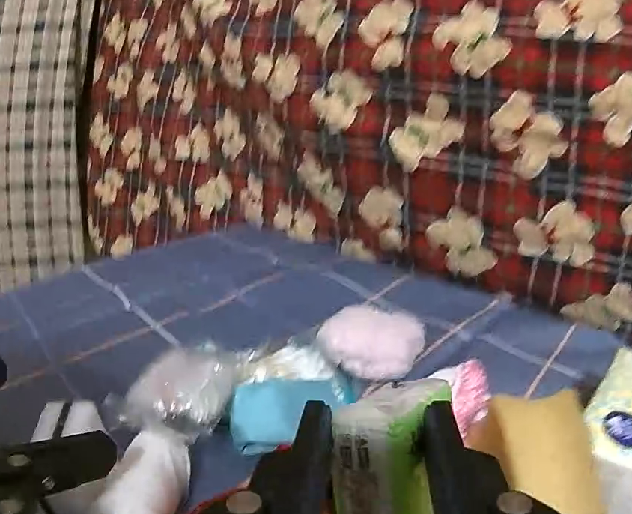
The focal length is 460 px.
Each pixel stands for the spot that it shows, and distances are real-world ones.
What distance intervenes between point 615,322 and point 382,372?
25.0cm

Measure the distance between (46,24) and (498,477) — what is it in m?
1.04

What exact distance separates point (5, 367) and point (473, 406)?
0.842ft

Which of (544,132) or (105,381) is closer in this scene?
(105,381)

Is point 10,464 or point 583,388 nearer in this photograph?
point 10,464

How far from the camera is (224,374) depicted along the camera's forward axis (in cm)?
24.3

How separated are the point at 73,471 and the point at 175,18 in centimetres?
76.7

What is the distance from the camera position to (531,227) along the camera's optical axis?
394mm

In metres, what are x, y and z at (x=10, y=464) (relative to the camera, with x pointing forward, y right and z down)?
(0.108, -0.096, 0.059)

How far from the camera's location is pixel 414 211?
476 mm

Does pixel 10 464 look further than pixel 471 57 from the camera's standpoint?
No

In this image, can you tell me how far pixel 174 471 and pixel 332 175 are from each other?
405 millimetres

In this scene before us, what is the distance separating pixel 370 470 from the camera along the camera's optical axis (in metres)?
0.10

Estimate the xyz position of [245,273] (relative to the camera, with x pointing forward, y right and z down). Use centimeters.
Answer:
(48.1, -7.4, 1.7)

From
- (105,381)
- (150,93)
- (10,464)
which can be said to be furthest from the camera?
(150,93)

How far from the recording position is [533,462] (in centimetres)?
15.3

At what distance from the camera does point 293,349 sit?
301 mm

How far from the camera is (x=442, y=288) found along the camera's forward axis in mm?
462

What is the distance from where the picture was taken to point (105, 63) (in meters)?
0.82

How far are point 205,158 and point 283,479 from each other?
694mm

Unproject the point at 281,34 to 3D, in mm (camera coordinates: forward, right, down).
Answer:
(520, -48, -273)

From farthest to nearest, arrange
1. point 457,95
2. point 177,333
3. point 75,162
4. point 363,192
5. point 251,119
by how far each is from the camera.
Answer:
point 75,162, point 251,119, point 363,192, point 457,95, point 177,333

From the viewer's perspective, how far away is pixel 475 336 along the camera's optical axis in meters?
0.38
